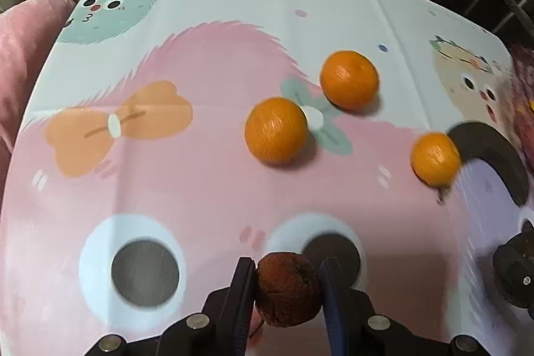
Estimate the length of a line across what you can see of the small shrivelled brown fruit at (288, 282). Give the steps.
Actual size ≈ 2.8 cm
Edges: (288, 252), (288, 326)
Apparent size = 326 − 252 = 74 px
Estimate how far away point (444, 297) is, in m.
0.19
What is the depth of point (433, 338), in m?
0.17
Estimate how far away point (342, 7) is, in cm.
27.1
